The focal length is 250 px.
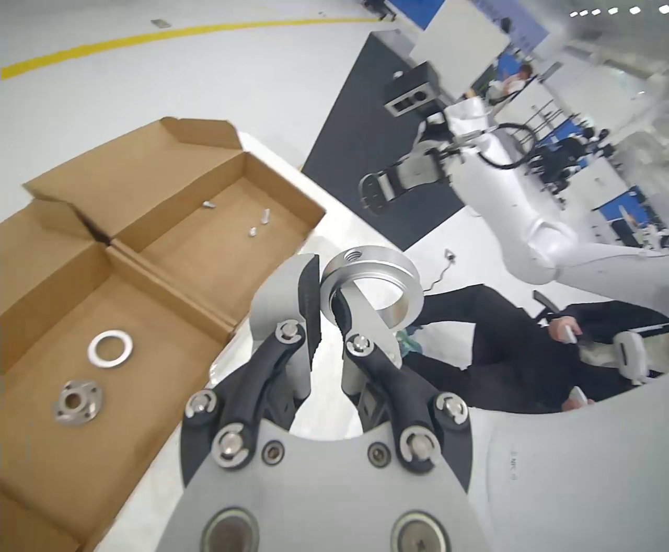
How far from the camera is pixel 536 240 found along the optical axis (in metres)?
0.464

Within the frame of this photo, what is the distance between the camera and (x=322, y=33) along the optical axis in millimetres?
3169

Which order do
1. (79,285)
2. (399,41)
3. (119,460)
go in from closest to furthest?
1. (119,460)
2. (79,285)
3. (399,41)

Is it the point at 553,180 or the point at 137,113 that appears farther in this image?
the point at 553,180

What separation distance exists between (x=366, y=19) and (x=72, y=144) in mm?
5729

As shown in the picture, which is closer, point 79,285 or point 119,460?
point 119,460

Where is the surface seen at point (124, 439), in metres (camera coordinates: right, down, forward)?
(-0.255, 0.203, 0.297)

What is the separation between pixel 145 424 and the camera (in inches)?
12.33

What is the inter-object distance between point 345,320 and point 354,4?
706.3 cm

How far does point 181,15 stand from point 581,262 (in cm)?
320.1

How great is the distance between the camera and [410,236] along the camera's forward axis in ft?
4.443

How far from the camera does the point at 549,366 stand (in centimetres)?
86.6

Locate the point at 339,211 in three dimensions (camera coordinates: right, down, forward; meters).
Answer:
(0.039, -0.180, 0.663)

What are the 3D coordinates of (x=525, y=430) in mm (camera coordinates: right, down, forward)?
(295, 223, 347)

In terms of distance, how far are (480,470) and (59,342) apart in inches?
24.52

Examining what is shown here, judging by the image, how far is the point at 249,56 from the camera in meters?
2.126

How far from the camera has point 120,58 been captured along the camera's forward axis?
145.7 cm

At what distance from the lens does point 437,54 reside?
33.40 inches

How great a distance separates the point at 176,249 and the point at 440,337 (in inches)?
64.23

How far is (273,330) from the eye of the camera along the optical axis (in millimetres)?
98

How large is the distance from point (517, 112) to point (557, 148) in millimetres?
1030

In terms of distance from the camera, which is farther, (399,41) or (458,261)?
(458,261)

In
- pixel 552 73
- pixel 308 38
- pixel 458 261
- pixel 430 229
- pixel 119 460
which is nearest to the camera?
pixel 119 460
